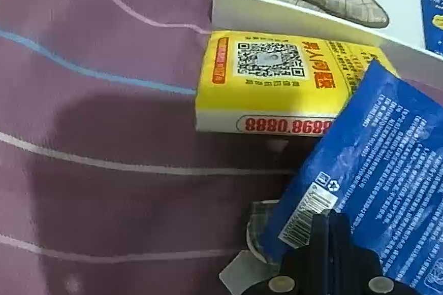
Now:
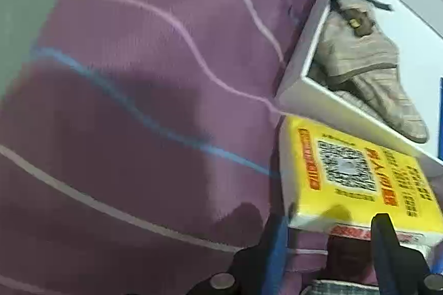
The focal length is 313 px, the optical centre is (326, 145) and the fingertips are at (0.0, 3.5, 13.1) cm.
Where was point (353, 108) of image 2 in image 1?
[280, 4]
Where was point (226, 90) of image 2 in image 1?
[152, 25]
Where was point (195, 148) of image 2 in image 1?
[111, 80]
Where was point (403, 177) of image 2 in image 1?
[350, 62]
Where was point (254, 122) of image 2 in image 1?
[181, 47]
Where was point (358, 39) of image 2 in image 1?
out of view
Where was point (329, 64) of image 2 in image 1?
out of view
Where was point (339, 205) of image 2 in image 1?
[249, 94]
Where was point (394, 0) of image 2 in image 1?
out of view
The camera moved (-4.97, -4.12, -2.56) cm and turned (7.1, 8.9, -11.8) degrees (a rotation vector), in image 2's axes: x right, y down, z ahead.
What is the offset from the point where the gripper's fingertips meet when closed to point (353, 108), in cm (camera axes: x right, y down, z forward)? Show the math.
Same point in image 1: (280, 4)
Lens distortion: large, but it has little effect on this depth
Corrected for the turn = (280, 4) rotated by (-7.1, -8.9, 11.8) degrees = (258, 34)
Disparity in x = 258 - 353 = -95 px
Pixels from centre = 258 - 326 = -68 px
Depth = (focal length × move right - pixels from centre × move ahead) / disparity = (313 × (-4.97) - (-68) × (-2.56)) / (-95) = (-1555.61 - 174.08) / (-95) = -1729.69 / (-95) = 18.2 cm
Right of the camera = (x - centre x) × depth / focal length = (353 - 326) × 18.2 / 313 = 1.6 cm
Down from the camera = (y - centre y) × depth / focal length = (108 - 145) × 18.2 / 313 = -2.2 cm
From the fingertips = (right, down, depth) - fingertips = (1.6, -2.2, 18.2) - (0.0, 3.5, 13.1) = (1.6, -5.7, 5.1) cm
Between the fingers? no
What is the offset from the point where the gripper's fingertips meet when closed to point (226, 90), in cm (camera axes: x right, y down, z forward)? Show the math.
Same point in image 1: (152, 25)
Lens distortion: too large to triangulate
Depth by eye ≈ 15.6 cm
Right of the camera ≈ -5.2 cm
Down from the camera ≈ -2.9 cm
From the fingertips = (right, down, depth) - fingertips = (-5.2, -2.9, 15.6) - (0.0, 3.5, 13.1) = (-5.2, -6.4, 2.5) cm
Between the fingers? no
